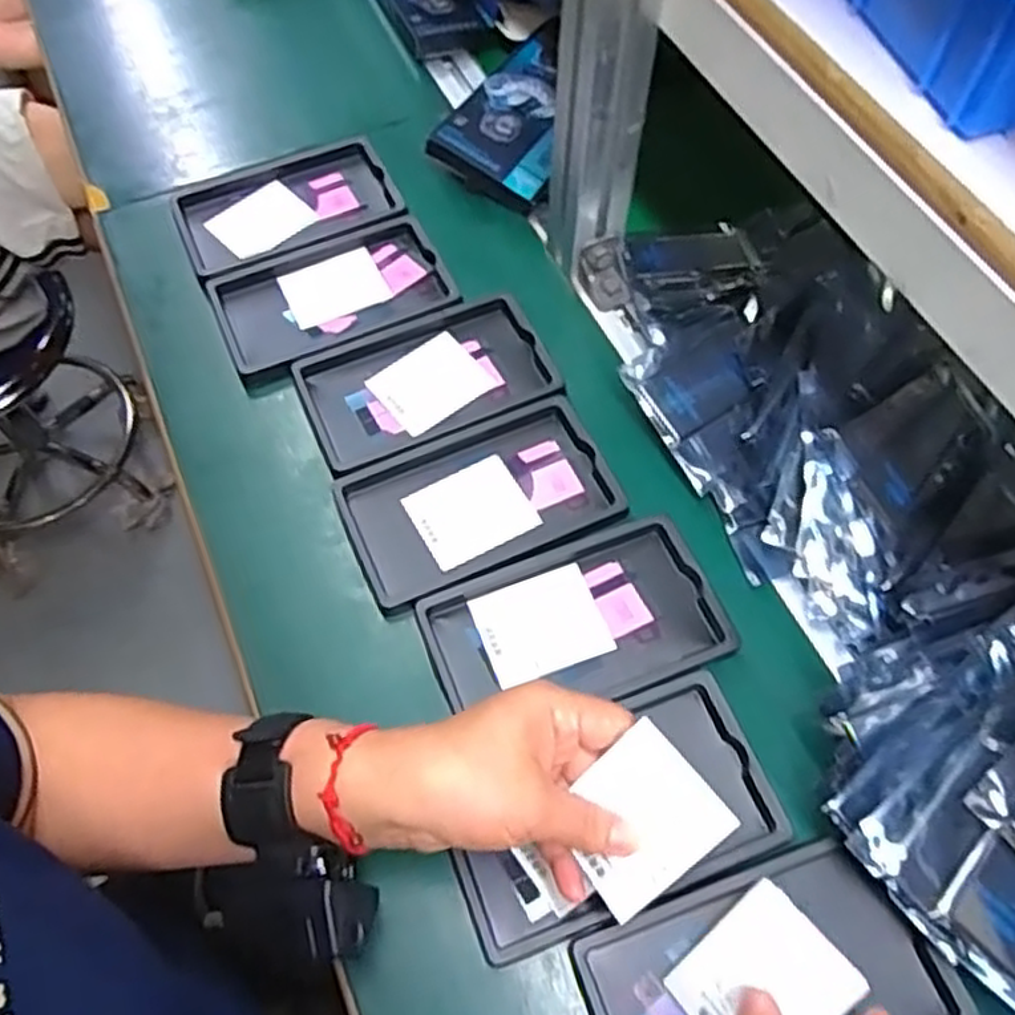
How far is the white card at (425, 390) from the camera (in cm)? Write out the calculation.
Endpoints: (387, 412), (475, 357)
Physical size: about 6.9 cm
Size in the image = sqrt((475 - 387)^2 + (412 - 357)^2) = 104 px
Focal length: about 850 px
Distance = focal length * physical size / size in the image = 850 * 6.9 / 104 = 56.4 cm
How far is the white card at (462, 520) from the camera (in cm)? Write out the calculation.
Endpoints: (419, 537), (521, 487)
Physical size: about 6.9 cm
Size in the image = sqrt((521 - 419)^2 + (537 - 487)^2) = 114 px
Distance = focal length * physical size / size in the image = 850 * 6.9 / 114 = 51.4 cm
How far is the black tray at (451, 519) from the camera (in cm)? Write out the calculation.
Endpoints: (354, 551), (596, 448)
Physical size: about 16.0 cm
Size in the image = sqrt((596 - 354)^2 + (551 - 448)^2) = 263 px
Distance = focal length * physical size / size in the image = 850 * 16.0 / 263 = 51.7 cm
